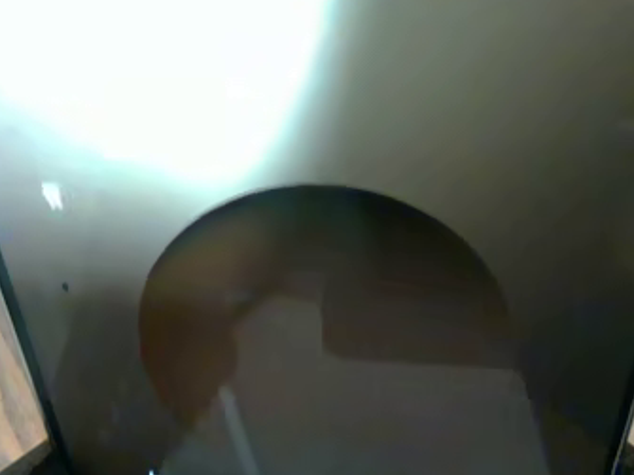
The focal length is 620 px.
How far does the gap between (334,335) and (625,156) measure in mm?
38

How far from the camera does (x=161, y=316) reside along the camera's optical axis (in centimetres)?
7.4

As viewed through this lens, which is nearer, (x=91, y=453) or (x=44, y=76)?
(x=44, y=76)

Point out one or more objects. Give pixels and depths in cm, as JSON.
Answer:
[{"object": "phone", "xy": [347, 296], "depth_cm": 7.1}]

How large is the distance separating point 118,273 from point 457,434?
47 mm

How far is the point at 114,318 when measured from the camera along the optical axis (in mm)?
75

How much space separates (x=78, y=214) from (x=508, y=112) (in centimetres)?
4.7

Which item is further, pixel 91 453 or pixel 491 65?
pixel 91 453

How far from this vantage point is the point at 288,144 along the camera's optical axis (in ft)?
0.208

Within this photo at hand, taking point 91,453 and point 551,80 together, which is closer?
point 551,80

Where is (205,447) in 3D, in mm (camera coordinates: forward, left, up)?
(83, 15, -28)

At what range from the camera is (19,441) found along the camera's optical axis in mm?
253

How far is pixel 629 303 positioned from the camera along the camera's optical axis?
0.070 meters

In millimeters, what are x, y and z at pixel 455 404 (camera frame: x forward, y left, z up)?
(77, -18, -21)

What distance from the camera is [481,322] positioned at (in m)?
0.072

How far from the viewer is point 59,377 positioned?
3.12 inches

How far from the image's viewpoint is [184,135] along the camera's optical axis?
0.208 feet
